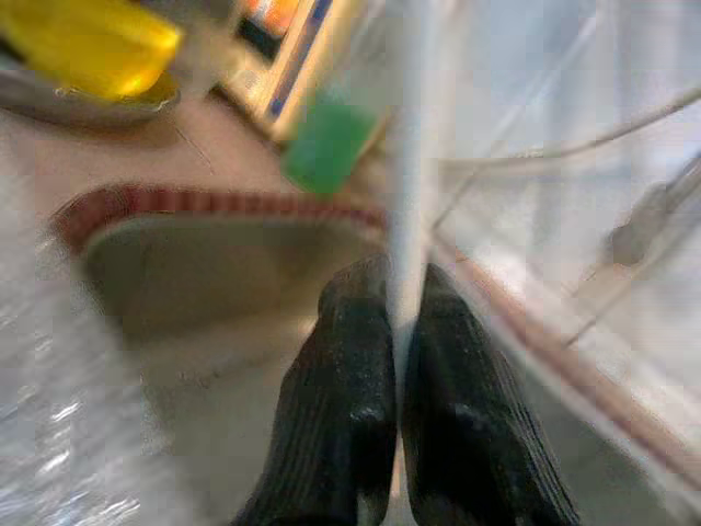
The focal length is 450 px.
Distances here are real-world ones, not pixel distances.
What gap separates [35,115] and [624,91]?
46.5cm

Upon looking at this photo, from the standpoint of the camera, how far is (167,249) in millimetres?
285

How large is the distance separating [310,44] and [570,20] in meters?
0.26

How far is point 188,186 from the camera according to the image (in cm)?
28.8

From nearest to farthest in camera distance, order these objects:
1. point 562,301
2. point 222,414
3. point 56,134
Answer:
point 56,134 → point 222,414 → point 562,301

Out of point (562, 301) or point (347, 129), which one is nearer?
point (347, 129)

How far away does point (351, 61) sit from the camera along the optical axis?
34.6cm

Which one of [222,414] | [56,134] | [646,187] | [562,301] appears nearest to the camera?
[56,134]

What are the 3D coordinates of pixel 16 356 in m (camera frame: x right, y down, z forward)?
(-0.091, 0.027, 0.118)

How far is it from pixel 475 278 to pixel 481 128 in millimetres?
165

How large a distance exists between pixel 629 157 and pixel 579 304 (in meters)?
0.14

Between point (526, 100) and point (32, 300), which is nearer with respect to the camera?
point (32, 300)

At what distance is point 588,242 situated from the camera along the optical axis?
0.42 m

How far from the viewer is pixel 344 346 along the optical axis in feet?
0.20

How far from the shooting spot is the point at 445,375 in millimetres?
58

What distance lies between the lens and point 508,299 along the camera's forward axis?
453 millimetres

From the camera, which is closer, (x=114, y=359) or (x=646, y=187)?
(x=114, y=359)

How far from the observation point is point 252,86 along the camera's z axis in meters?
0.42

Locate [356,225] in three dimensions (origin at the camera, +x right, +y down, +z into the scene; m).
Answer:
(0.004, -0.030, 0.429)

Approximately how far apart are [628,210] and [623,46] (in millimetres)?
152

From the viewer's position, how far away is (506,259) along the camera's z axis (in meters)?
0.47

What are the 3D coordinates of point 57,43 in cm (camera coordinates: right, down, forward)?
(-17.5, -12.6, 25.8)

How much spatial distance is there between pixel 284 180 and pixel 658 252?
1.126 ft
